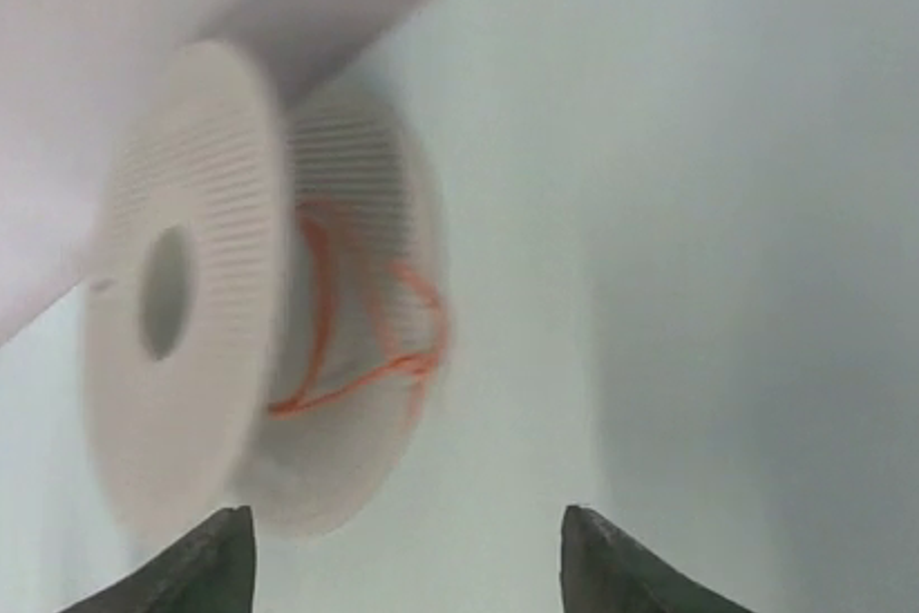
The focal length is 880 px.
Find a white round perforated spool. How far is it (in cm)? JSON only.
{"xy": [175, 359], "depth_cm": 33.7}
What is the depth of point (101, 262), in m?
0.417
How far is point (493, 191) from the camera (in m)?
0.300
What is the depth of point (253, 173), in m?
0.295
